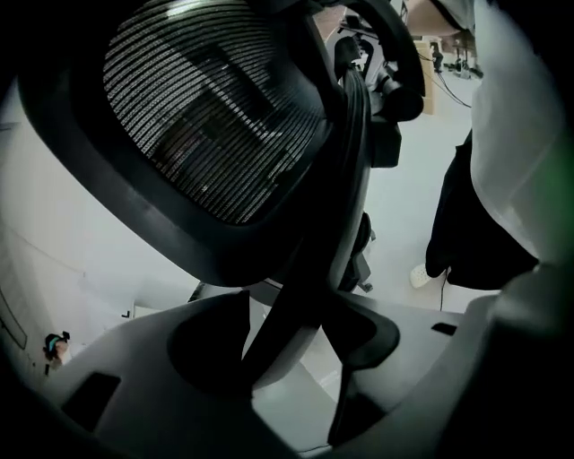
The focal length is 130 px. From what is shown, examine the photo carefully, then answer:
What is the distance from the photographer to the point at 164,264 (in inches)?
37.94

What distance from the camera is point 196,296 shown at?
4.325 ft
